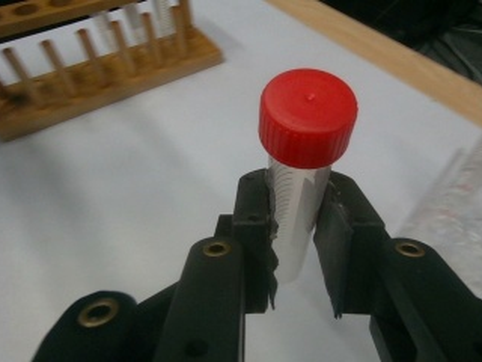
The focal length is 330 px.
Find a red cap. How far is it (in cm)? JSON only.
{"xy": [308, 103], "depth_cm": 5.5}
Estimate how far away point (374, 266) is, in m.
0.074
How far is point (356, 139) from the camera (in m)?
0.312
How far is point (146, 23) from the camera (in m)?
0.316
